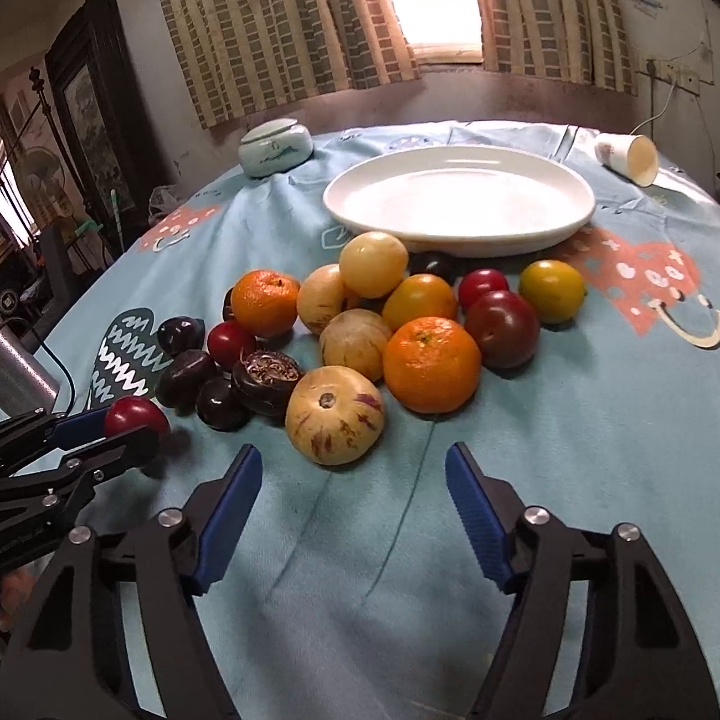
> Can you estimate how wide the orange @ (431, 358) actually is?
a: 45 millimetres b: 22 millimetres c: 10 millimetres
a
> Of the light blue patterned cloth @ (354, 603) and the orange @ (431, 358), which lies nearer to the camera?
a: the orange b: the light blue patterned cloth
b
